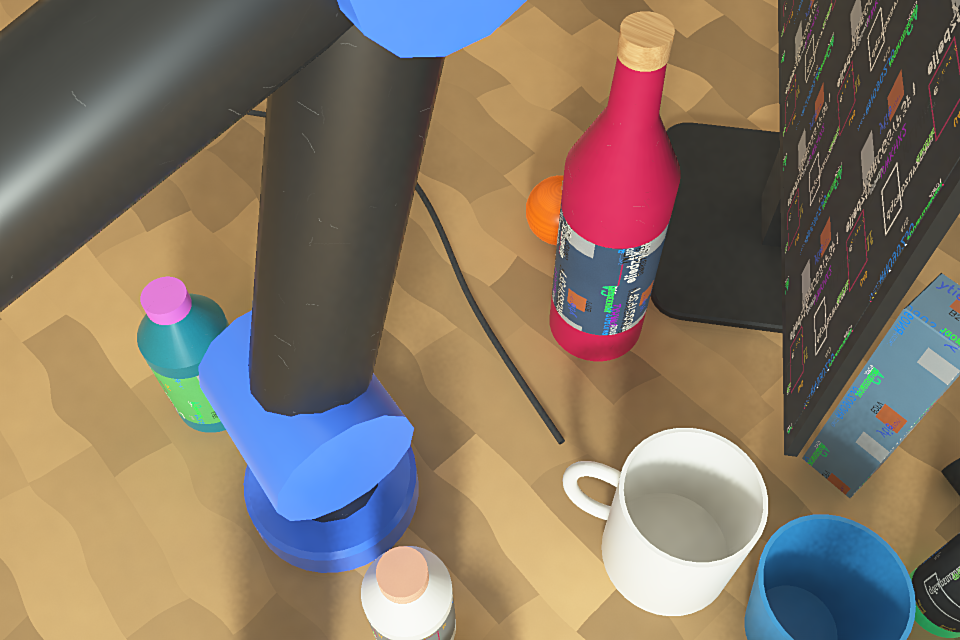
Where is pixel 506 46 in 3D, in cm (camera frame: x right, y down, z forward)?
(2.7, -27.9, 95.0)

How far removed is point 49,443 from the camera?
715 mm

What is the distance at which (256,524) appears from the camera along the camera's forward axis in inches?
25.38

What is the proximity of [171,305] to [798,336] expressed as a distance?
0.40 m

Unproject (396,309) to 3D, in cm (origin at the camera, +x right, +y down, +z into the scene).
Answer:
(-7.0, -0.9, 77.8)

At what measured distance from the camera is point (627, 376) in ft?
2.43

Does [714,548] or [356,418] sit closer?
[356,418]

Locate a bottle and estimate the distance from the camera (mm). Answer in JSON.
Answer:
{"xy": [409, 596], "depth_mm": 531}

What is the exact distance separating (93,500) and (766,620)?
47.8 centimetres

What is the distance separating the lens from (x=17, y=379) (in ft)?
2.44

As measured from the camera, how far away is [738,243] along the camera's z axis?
0.80 meters

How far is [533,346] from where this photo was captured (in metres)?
0.76

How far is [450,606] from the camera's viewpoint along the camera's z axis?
0.57 m

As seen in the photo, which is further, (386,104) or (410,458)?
(410,458)

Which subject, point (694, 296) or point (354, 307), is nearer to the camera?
point (354, 307)

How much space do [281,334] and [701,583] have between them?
0.993 feet

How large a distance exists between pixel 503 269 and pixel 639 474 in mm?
236

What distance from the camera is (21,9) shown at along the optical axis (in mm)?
987
